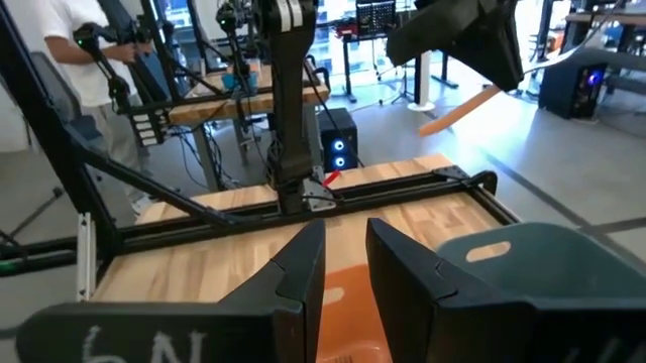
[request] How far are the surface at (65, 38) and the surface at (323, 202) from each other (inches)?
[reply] 74.9
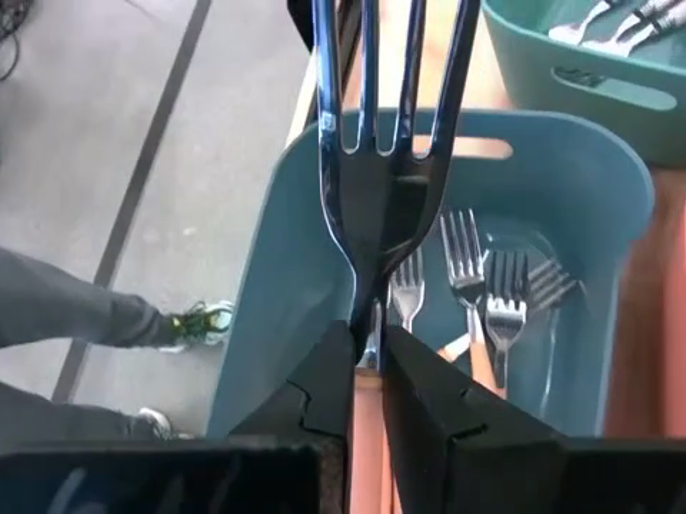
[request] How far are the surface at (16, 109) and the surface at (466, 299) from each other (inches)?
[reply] 91.4
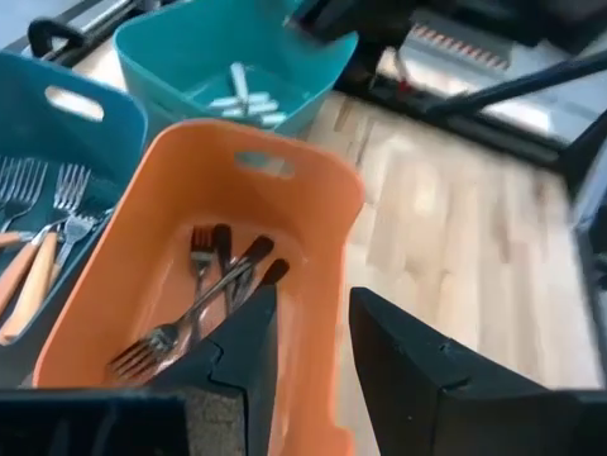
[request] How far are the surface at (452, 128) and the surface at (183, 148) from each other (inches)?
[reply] 18.1
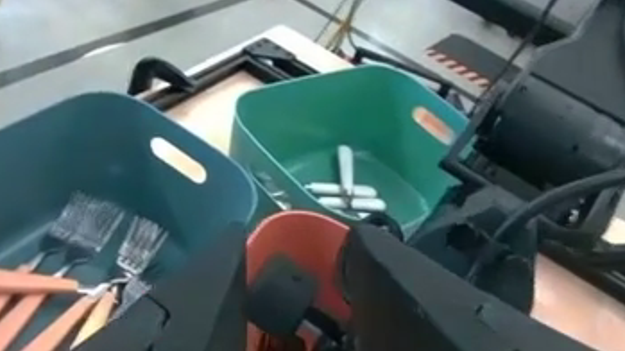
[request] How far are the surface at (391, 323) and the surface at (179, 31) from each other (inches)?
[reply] 104.0
